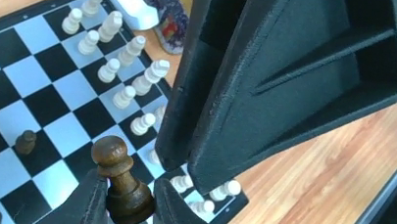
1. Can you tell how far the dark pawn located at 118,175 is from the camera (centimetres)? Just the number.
12.3
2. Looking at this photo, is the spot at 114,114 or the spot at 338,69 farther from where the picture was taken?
spot at 114,114
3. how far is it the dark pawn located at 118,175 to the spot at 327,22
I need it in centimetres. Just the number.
8.7
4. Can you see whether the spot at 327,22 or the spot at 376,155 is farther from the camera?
spot at 376,155
